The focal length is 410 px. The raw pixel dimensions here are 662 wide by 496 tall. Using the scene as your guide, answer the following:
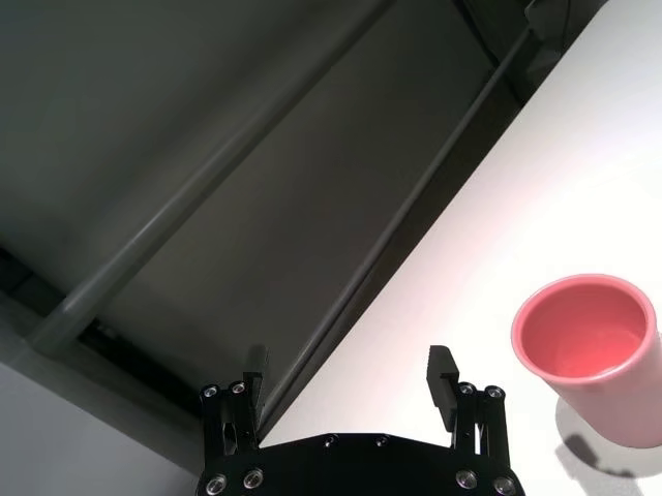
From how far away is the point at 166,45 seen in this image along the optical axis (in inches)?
31.45

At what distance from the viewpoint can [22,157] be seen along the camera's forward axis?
68.1cm

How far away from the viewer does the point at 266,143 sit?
2.962 ft

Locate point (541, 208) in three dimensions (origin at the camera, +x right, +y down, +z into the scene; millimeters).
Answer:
(218, -40, 411)

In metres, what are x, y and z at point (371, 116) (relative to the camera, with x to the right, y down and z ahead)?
(0.115, -0.342, 1.054)

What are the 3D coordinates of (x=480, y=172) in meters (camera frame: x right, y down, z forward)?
(0.204, -0.101, 0.541)

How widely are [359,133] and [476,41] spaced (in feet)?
1.869

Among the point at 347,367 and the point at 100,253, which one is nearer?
the point at 347,367

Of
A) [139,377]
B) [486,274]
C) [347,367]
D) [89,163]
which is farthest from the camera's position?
[139,377]

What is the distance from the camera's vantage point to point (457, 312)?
15.31 inches

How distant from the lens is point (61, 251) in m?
0.714

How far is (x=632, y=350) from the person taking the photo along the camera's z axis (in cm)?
22.2

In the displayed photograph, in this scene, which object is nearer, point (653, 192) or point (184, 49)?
point (653, 192)

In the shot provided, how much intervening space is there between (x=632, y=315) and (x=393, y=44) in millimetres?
1065

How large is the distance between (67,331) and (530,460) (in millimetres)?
535

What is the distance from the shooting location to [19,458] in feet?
1.272

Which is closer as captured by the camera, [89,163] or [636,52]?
[636,52]

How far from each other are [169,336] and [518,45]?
1.162 m

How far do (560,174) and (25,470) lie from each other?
61.7cm

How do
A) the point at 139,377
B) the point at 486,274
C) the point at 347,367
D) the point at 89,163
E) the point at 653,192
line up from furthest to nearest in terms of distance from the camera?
the point at 139,377 > the point at 89,163 > the point at 347,367 > the point at 486,274 > the point at 653,192

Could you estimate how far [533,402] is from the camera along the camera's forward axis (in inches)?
10.96

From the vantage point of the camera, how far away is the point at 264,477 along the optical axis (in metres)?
0.099

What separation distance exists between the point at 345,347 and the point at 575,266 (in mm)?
252
